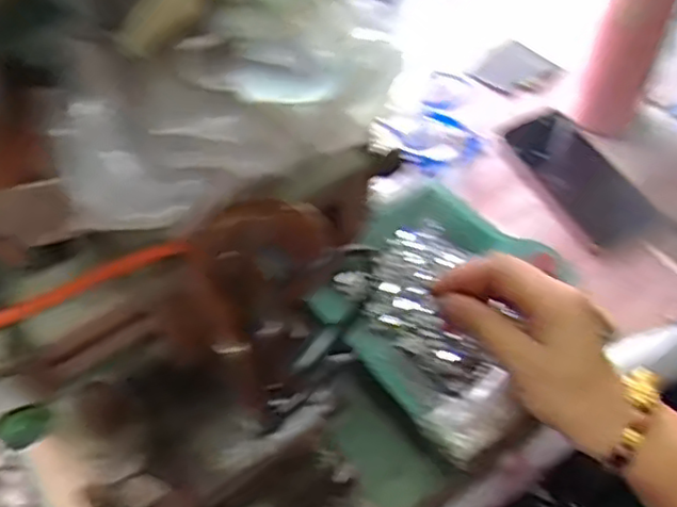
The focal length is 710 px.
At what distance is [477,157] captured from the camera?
674 mm

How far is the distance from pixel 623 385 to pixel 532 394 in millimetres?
56

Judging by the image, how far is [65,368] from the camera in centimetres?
25.9

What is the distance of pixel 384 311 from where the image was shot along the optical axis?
49.8 centimetres

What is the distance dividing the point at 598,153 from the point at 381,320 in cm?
30.9

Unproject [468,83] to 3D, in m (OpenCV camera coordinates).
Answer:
(0.135, -0.176, 0.736)

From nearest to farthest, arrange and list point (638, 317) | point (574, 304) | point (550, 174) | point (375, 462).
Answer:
1. point (574, 304)
2. point (375, 462)
3. point (638, 317)
4. point (550, 174)

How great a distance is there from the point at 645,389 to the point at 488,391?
0.092 metres

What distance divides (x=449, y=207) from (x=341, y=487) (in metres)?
0.232

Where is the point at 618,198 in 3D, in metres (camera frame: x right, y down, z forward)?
(0.250, -0.049, 0.636)

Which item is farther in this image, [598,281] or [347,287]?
[598,281]

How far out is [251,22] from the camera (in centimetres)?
15.3

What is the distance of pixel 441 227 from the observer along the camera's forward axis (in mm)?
546

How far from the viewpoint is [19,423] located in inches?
9.27

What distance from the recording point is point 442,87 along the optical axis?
73.5cm

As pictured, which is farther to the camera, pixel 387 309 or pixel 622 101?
pixel 622 101

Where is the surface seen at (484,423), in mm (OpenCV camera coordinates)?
(90, 105, 438)

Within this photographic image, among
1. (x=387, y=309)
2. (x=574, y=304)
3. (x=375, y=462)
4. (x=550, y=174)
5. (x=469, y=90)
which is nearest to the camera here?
(x=574, y=304)

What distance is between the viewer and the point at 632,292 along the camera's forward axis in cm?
58.4

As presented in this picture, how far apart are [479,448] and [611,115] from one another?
400 millimetres

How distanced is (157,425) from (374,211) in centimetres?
30.3

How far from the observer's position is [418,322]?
493 millimetres
